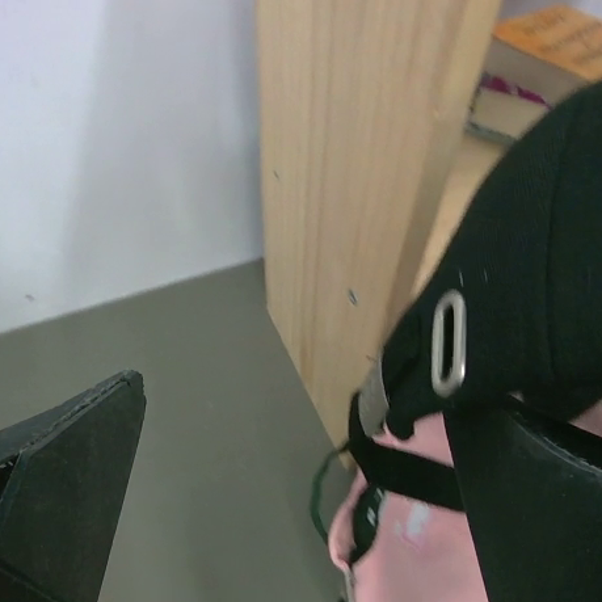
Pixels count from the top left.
Operator: Between the black cap @ x=571, y=261 and the image centre, which has the larger pixel x-coordinate, the centre or the object?
Robot: the object
Operator: Seen from the wrist camera, if the arm fetches the black cap @ x=571, y=261 and brings it back to the gripper's starting point, is the trip back a move to the left?
Robot: yes
